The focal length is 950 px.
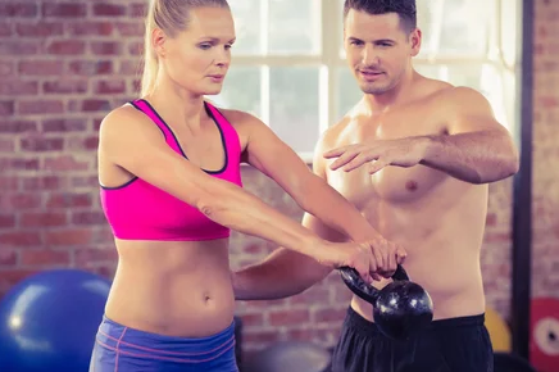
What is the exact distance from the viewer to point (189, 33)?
6.42 ft

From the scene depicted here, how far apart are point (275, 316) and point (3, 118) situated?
5.48ft

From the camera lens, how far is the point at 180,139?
200 centimetres

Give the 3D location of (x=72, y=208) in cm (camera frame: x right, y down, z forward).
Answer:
(-101, 11, 464)

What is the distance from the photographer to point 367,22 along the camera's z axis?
7.34ft

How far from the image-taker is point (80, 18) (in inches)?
181

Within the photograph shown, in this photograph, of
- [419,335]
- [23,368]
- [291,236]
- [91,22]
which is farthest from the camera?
[91,22]

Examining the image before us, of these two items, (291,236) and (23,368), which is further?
(23,368)

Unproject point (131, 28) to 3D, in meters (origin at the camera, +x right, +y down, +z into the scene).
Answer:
(-0.73, -0.77, 4.65)

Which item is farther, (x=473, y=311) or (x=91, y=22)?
(x=91, y=22)

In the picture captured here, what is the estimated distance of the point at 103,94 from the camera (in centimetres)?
463

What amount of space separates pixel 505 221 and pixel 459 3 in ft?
3.97

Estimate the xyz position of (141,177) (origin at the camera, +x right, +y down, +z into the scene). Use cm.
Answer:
(-28, -2, 191)

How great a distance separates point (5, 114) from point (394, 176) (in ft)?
9.03

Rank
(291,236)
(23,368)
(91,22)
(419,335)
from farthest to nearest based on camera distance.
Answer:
(91,22)
(23,368)
(419,335)
(291,236)

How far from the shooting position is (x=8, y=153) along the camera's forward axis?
15.0ft

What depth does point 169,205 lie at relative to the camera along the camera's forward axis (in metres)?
1.96

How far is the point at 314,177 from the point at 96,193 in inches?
107

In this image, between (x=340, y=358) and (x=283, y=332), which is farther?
(x=283, y=332)

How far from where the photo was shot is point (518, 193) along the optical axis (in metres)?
4.09

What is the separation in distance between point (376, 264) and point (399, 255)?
60 mm

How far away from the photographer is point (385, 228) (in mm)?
2323

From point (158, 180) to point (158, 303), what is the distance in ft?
0.89
